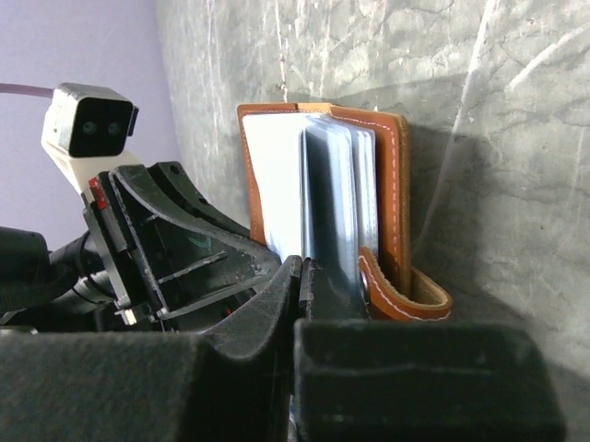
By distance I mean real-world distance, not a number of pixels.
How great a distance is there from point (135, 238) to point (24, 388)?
23.4 centimetres

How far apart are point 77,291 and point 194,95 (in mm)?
246

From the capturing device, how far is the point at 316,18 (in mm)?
163

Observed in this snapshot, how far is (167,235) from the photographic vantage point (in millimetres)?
260

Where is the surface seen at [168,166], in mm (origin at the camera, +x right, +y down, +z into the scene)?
(-88, -38, 286)

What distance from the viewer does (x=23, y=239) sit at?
0.931 ft

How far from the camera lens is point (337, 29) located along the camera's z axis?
0.490 feet

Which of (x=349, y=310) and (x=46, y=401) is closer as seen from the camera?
(x=46, y=401)

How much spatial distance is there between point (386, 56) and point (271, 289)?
81 mm

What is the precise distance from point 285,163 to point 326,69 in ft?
0.149

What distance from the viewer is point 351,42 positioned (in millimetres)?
143

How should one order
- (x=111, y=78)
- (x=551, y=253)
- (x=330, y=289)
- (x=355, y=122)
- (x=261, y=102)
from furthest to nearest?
(x=111, y=78) → (x=261, y=102) → (x=355, y=122) → (x=330, y=289) → (x=551, y=253)

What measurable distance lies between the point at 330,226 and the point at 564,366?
90 mm

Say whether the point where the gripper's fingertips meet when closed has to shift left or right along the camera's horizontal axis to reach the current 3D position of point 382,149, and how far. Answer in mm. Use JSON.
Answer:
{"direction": "right", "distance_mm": 23}

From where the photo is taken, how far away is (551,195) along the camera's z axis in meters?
0.083

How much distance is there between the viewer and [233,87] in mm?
298

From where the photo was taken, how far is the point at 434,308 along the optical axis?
10.6 cm

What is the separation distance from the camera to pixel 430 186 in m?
0.119

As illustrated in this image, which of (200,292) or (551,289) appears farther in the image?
(200,292)

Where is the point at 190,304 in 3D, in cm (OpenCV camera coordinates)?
(-6.4, 5.1, 25.1)

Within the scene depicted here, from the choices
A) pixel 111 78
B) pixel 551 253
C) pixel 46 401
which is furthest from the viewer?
pixel 111 78

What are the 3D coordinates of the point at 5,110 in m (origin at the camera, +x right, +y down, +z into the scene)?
(-0.409, -0.156, 0.590)

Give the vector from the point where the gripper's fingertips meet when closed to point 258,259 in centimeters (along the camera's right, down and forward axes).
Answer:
(-2.5, 0.4, 8.7)

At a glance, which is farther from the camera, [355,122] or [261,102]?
[261,102]

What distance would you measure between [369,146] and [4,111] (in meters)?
0.650

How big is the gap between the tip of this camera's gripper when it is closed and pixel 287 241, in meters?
0.054

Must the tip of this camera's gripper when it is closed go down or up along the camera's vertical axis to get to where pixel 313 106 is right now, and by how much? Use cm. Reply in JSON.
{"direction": "up", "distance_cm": 6.7}
